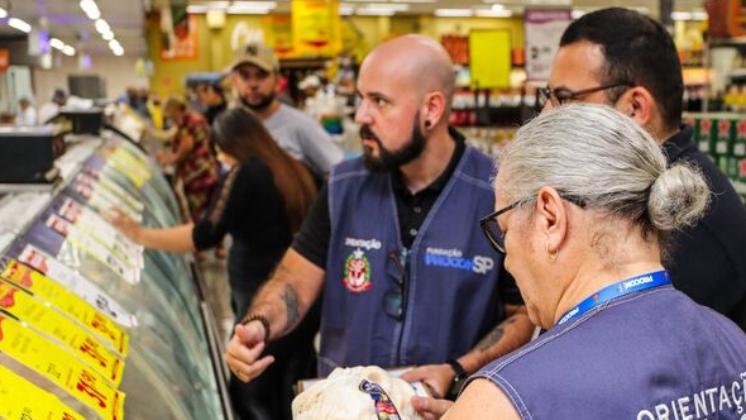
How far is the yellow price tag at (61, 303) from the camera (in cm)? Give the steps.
Edge pixels: (5, 264), (128, 344)
Physical size ≈ 33.8 cm
Size in the image = √((128 − 5)² + (344 − 264)²) = 147 px
Focal length ≈ 1010 px
Depth = focal length × physical size ÷ size in the image = 1010 × 33.8 ÷ 147 = 232.2 cm
